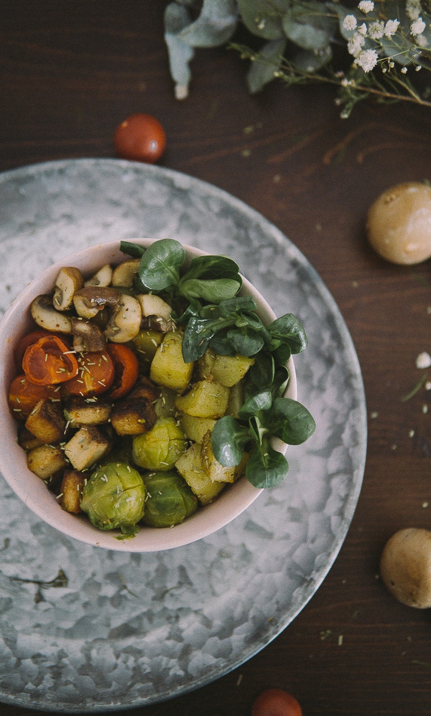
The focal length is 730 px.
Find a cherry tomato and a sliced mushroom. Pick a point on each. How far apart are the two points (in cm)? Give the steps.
Cherry tomato: at (123, 369), depth ≈ 37.5 cm
Sliced mushroom: at (124, 320), depth ≈ 36.9 cm
Offset across the image ≈ 2.5 cm
Depth offset = 37.5 - 36.9 = 0.6 cm
Straight-line distance = √(offset across the image² + depth offset²) = √(2.5² + 0.6²) = 2.6 cm
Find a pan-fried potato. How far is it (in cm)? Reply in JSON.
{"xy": [205, 400], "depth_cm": 37.2}
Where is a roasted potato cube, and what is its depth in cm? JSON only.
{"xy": [197, 475], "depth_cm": 38.1}
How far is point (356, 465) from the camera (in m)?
0.460
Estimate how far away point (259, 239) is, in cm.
47.2
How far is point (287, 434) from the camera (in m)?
0.359
